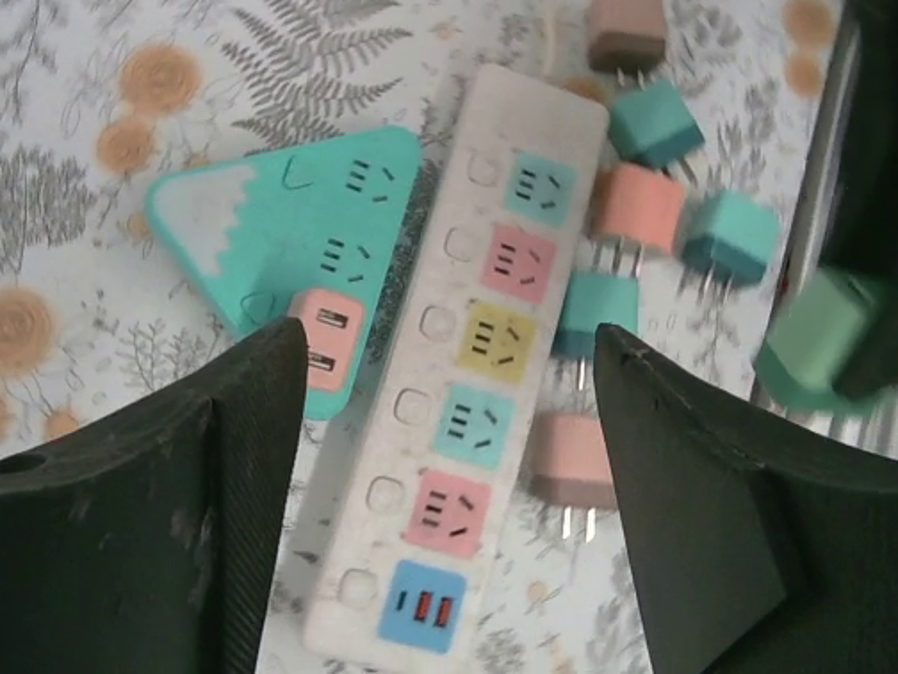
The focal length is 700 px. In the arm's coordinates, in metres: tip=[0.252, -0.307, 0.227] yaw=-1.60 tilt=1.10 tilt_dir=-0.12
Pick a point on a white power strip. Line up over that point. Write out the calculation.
White power strip: at (453, 327)
Going straight down, the gripper lands at: (383, 373)
Error right in the picture ≈ 0.034 m
Error up in the picture ≈ 0.023 m
Picture right, in the arm's axes = (cos(yaw), sin(yaw)) = (cos(-1.60), sin(-1.60)) = (-0.029, -1.000)
Picture up, in the arm's axes = (-sin(yaw), cos(yaw)) = (1.000, -0.029)
Move = error right · picture right + error up · picture up = 0.034 · (-0.029, -1.000) + 0.023 · (1.000, -0.029) = (0.022, -0.035) m
Target = tip + move = (0.252, -0.307) + (0.022, -0.035) = (0.274, -0.342) m
Distance to move = √(0.022² + (-0.035)²) = 0.041 m
Lined up already (within 0.02 m)? 0.041 ≥ 0.02, so no
